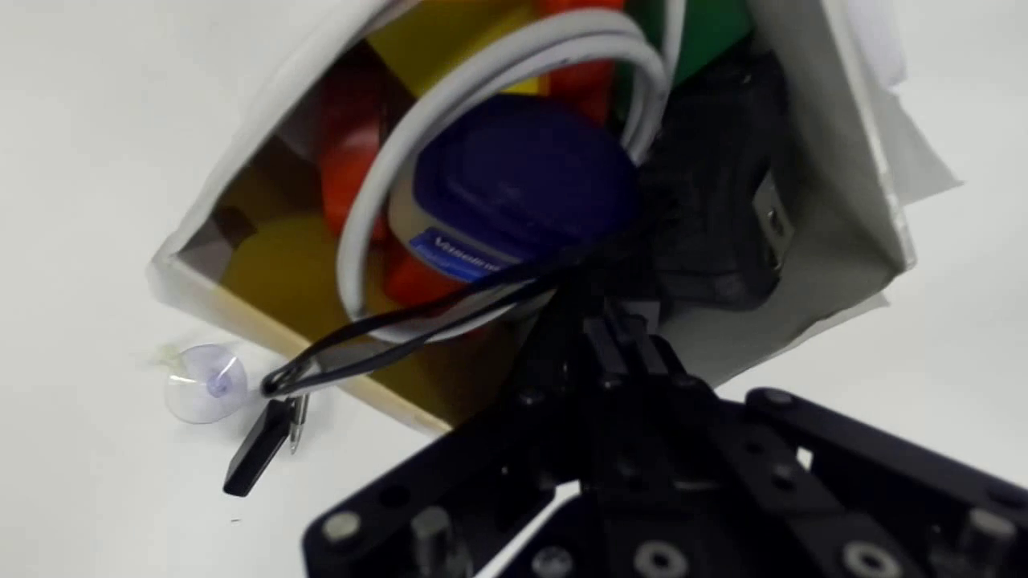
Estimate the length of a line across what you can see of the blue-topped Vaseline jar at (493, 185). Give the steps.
Real size ≈ 7.7 cm
Edge pixels: (389, 220), (618, 144)
Size in pixels = √((618 − 389)² + (220 − 144)²) = 241 px
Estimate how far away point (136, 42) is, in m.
0.207
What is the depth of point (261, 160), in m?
0.216
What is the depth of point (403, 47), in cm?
16.8
